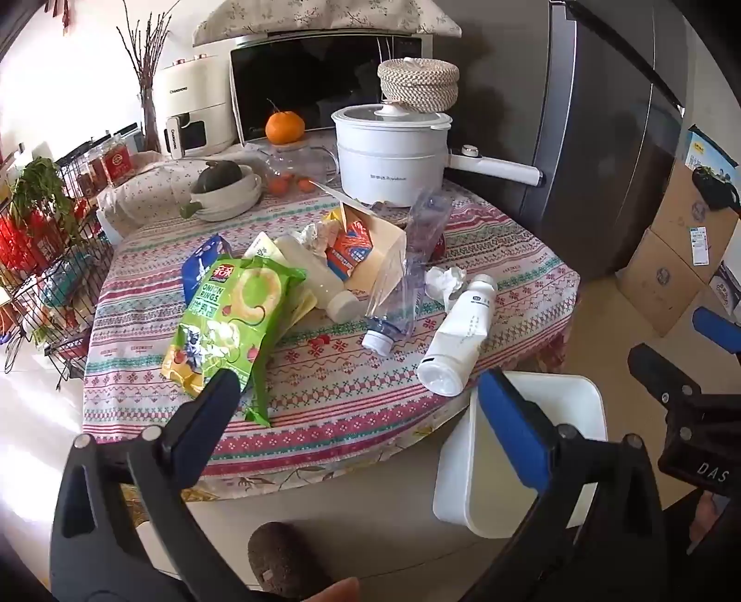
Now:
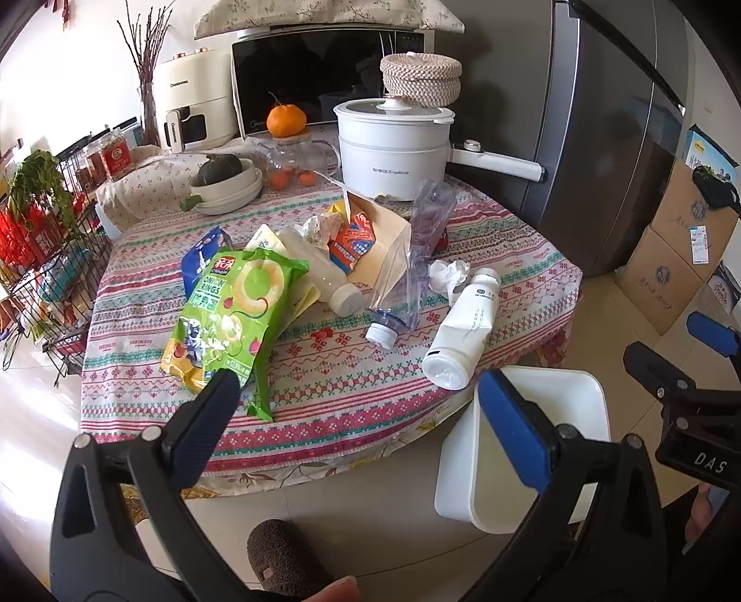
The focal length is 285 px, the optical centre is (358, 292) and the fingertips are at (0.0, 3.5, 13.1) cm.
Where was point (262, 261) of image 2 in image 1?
[260, 269]
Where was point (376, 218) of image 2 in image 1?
[373, 225]
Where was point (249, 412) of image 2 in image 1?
[247, 417]
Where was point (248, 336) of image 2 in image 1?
[246, 343]
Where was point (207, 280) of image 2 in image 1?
[206, 288]
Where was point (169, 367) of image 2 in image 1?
[170, 373]
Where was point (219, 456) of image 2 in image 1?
[218, 460]
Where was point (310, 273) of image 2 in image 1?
[307, 280]
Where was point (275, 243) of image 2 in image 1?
[273, 251]
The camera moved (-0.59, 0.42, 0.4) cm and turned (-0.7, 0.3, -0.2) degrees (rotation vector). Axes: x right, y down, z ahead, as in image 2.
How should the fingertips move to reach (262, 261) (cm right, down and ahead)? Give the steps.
Match in image 1: (260, 269)
Lens distortion: small
With the camera's turn undone = (260, 269) rotated by (0.7, -0.3, 0.2) degrees = (258, 265)
Shift in x = 258 - 262 = -4 px, too small to triangulate
Estimated depth ≈ 29.8 cm
Right of the camera ≈ -10.5 cm
Down from the camera ≈ -3.4 cm
From the fingertips = (right, down, depth) - fingertips = (-10.5, -3.4, 29.8) - (0.0, 3.5, 13.1) = (-10.5, -6.9, 16.7) cm
Between the fingers? no
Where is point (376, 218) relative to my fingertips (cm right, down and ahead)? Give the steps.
Match in image 1: (373, 225)
Lens distortion: small
With the camera's turn undone = (373, 225) rotated by (0.7, -0.3, 0.2) degrees = (372, 221)
Shift in x = 372 - 376 = -4 px, too small to triangulate
Estimated depth ≈ 36.4 cm
Right of the camera ≈ 2.3 cm
Down from the camera ≈ -9.7 cm
From the fingertips = (right, down, depth) - fingertips = (2.3, -9.7, 36.4) - (0.0, 3.5, 13.1) = (2.3, -13.2, 23.3) cm
Between the fingers? no
